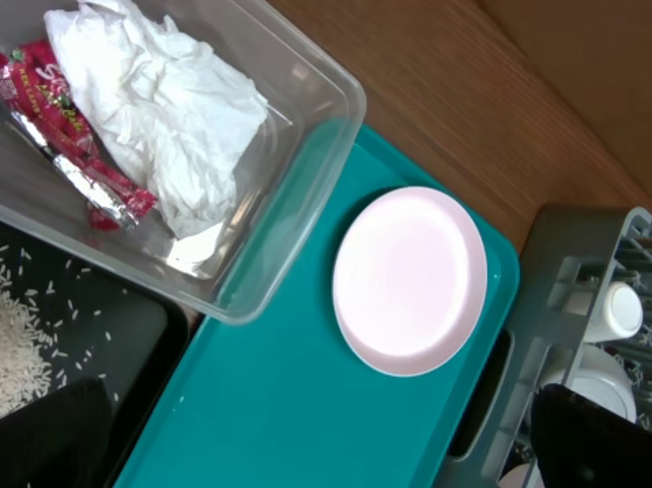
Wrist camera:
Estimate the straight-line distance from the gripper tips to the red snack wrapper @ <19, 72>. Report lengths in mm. My estimate: 292 millimetres.
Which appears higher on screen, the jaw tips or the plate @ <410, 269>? The plate @ <410, 269> is higher in the photo.
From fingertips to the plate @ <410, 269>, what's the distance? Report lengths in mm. About 366 millimetres.
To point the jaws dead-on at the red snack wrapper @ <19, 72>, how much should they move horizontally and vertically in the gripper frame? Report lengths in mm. Go 188 millimetres to the left and 49 millimetres up.
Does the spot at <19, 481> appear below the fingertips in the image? Yes.
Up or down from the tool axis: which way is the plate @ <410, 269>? For pointing at the plate @ <410, 269>, the required vertical shift in the gripper's own frame is down.
